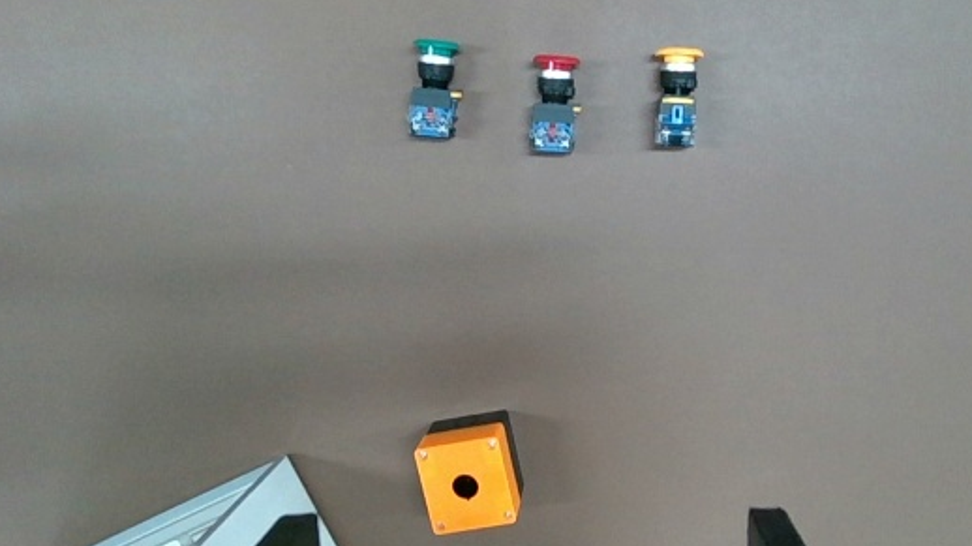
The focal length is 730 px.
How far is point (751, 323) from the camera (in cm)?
63.7
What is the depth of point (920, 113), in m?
0.601
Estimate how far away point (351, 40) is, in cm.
60.7
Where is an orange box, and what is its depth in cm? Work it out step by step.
Location: (468, 462)
Opposite edges: (421, 482), (517, 465)
Size in pixels = √((517 - 421)² + (482 - 465)²) = 97 px
True size ≈ 8.1 cm
Distance from the camera = focal length × true size / size in pixels = 730 × 8.1 / 97 = 61.0 cm
